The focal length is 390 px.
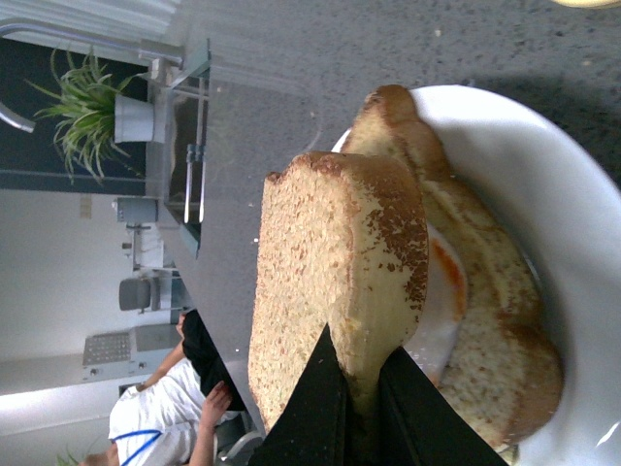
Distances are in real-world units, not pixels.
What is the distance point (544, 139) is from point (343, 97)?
179 millimetres

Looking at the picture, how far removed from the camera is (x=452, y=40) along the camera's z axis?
0.575ft

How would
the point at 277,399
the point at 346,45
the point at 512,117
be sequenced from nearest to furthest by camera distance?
1. the point at 512,117
2. the point at 277,399
3. the point at 346,45

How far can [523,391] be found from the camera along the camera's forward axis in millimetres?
111

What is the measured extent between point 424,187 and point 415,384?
0.265 ft

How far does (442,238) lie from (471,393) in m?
0.050

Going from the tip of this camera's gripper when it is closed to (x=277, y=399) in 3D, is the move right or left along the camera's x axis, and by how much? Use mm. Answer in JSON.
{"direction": "left", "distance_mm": 20}

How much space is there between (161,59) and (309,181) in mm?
927

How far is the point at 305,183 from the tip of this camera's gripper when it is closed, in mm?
41

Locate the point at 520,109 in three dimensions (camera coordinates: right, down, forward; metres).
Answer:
(0.060, -0.037, 0.109)

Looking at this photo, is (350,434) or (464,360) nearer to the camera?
(350,434)

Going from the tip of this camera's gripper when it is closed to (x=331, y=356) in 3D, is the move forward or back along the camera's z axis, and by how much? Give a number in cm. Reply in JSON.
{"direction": "back", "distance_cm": 2.2}

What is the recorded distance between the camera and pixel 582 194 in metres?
0.096

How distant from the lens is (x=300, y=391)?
0.232ft

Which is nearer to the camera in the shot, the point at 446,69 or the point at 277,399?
the point at 277,399

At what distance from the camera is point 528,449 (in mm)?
121

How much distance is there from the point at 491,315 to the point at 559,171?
4.6 cm

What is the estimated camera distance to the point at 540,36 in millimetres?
137

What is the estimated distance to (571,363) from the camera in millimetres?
109

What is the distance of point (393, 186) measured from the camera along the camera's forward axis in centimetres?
8.1

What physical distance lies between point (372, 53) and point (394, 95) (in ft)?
0.342

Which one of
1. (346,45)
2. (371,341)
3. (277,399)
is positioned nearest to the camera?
(371,341)

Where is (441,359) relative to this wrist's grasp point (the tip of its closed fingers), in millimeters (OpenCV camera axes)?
(36, 18, 27)

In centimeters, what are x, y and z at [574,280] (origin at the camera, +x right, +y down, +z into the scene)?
(7.2, 1.2, 10.5)

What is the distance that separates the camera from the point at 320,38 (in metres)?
0.297

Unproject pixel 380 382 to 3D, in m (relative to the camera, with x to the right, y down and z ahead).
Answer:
(0.013, 0.028, 0.074)

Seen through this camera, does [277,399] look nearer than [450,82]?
Yes
